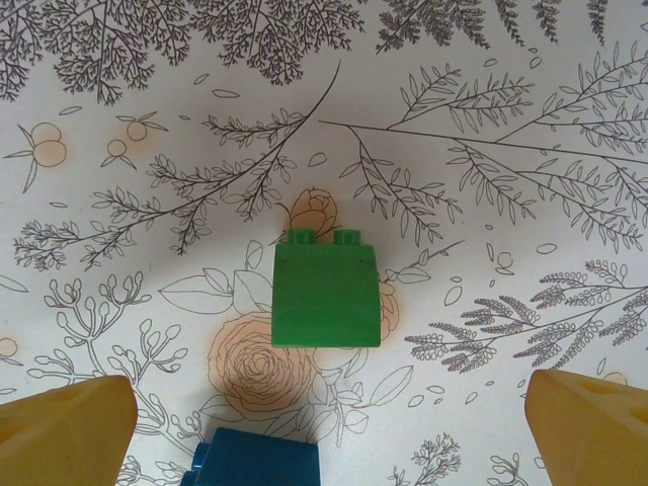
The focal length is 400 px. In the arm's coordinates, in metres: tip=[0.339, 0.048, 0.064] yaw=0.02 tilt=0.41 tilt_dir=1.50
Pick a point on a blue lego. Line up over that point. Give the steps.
Blue lego: at (259, 461)
Going straight down, the gripper lands at: (328, 363)
Offset right in the picture ≈ -0.024 m
Offset up in the picture ≈ -0.038 m
Picture right, in the arm's axes = (cos(yaw), sin(yaw)) = (cos(0.02), sin(0.02)) = (1.000, 0.020)
Picture up, in the arm's axes = (-sin(yaw), cos(yaw)) = (-0.020, 1.000)
Move = offset right × picture right + offset up × picture up = -0.024 × (1.000, 0.020) + (-0.038) × (-0.020, 1.000) = (-0.023, -0.038) m
New position = tip + move = (0.339, 0.048) + (-0.023, -0.038) = (0.316, 0.010) m
Length of the move = √((-0.023)² + (-0.038)²) = 0.044 m
Lined up before the move (within 0.02 m)? 0.044 ≥ 0.02, so no
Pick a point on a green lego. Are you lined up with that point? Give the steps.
Green lego: at (326, 296)
Going straight down, the gripper lands at: (328, 363)
Offset right in the picture ≈ -0.001 m
Offset up in the picture ≈ 0.020 m
Picture right, in the arm's axes = (cos(yaw), sin(yaw)) = (cos(0.02), sin(0.02)) = (1.000, 0.020)
Picture up, in the arm's axes = (-sin(yaw), cos(yaw)) = (-0.020, 1.000)
Move = offset right × picture right + offset up × picture up = -0.001 × (1.000, 0.020) + 0.020 × (-0.020, 1.000) = (-0.001, 0.020) m
New position = tip + move = (0.339, 0.048) + (-0.001, 0.020) = (0.338, 0.068) m
Length of the move = √((-0.001)² + 0.020²) = 0.02002 m
Lined up (within 0.02 m)? 0.02002 ≥ 0.02, so no
